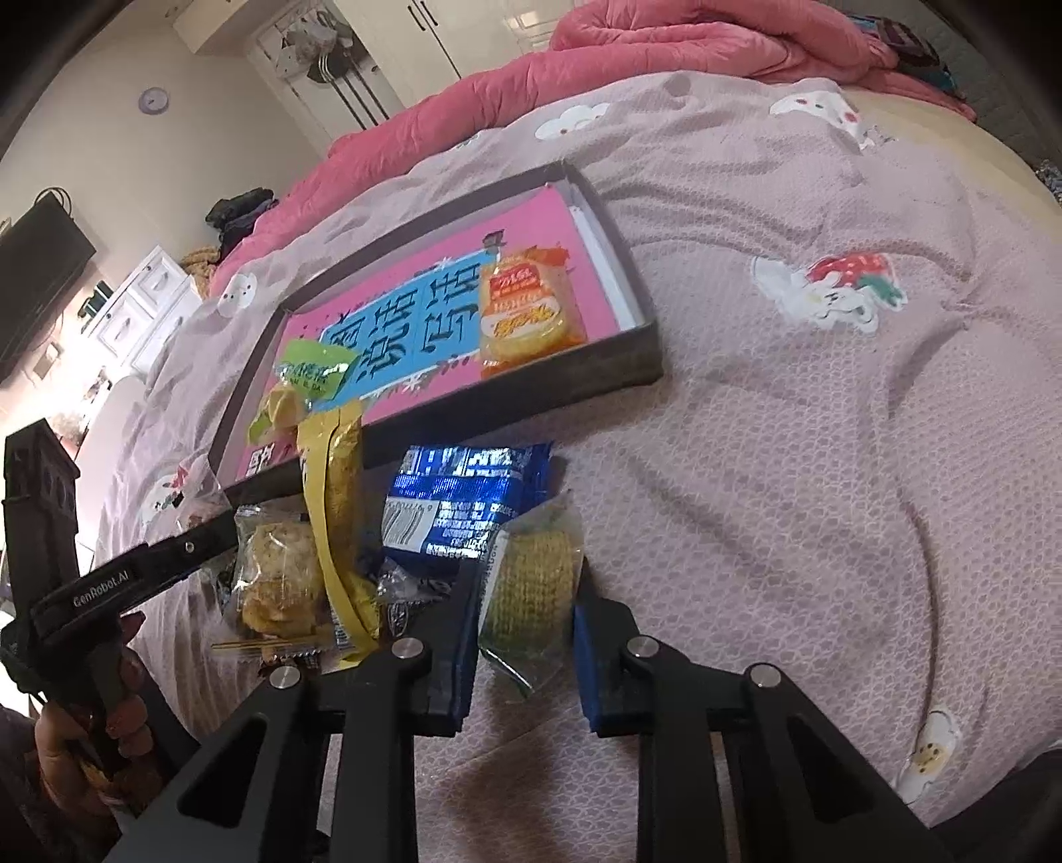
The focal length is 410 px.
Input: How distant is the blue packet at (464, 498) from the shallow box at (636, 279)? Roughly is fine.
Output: around 4 in
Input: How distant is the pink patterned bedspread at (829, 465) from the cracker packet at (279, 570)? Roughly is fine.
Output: around 8 in
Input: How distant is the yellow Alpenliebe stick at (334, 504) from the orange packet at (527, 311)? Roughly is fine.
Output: around 4 in
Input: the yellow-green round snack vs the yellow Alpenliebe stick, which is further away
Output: the yellow Alpenliebe stick
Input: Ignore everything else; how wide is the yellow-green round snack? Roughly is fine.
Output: around 1 in
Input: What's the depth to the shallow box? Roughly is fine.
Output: around 6 in
